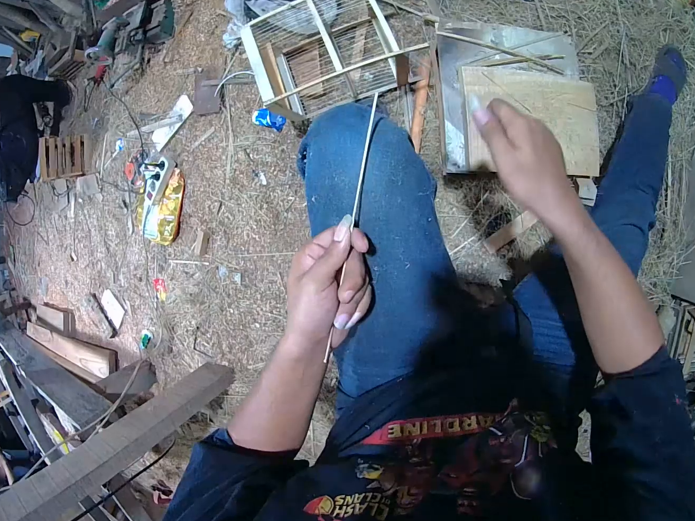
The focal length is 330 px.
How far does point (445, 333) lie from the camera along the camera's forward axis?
0.398m

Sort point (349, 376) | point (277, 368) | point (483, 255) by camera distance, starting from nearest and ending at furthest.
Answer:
1. point (277, 368)
2. point (349, 376)
3. point (483, 255)

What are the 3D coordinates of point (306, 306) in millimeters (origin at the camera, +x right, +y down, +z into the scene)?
(-37, 41, 288)

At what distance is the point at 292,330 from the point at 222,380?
2.446 feet

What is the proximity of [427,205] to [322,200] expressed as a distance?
0.112 metres

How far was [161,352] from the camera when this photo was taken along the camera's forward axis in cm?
112.8

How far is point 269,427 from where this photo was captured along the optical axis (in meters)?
0.343

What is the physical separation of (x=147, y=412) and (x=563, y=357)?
3.152ft

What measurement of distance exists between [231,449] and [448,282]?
14.10 inches

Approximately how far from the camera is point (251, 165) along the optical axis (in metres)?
0.887

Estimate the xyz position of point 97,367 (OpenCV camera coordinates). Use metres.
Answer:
(-1.242, 0.556, 1.213)

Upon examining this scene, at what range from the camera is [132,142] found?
1012mm

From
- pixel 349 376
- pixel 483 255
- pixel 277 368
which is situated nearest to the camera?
pixel 277 368

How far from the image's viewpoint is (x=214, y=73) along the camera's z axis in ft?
2.699

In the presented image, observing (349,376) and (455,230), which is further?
(455,230)

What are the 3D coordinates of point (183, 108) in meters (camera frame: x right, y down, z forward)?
(-0.545, -0.506, 0.903)

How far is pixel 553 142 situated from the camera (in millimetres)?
262

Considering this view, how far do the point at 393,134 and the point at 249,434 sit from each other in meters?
0.380

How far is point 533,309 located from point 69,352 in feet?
6.678

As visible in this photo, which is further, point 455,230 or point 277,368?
point 455,230

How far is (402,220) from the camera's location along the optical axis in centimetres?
32.4

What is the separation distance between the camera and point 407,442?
305 millimetres
